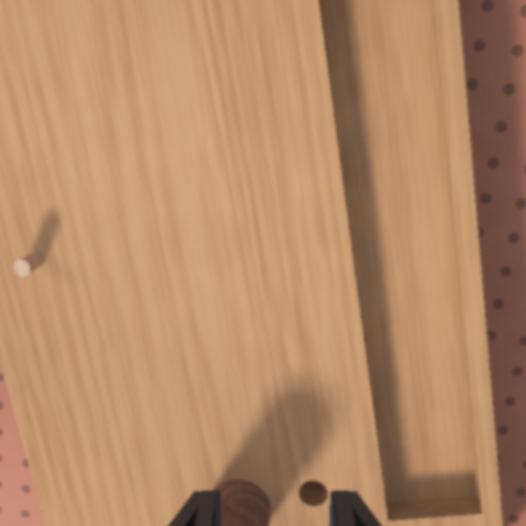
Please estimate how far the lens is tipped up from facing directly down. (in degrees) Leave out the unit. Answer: 17
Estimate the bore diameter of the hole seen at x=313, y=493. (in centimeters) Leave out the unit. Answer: 0.9
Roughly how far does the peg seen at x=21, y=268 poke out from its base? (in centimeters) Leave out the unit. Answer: 1.0
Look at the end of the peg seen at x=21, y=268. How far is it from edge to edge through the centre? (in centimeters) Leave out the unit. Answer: 0.5
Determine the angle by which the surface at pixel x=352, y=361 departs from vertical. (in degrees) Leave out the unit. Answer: 90
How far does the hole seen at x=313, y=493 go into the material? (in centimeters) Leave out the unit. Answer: 0.9
